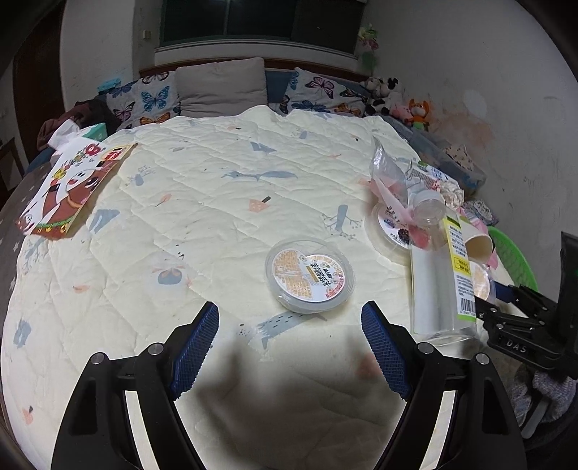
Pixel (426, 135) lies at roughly 980mm from the camera.
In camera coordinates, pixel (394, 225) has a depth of 239mm.
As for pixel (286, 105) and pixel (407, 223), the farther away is pixel (286, 105).
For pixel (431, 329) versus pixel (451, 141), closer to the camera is pixel (431, 329).
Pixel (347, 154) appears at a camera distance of 389mm.
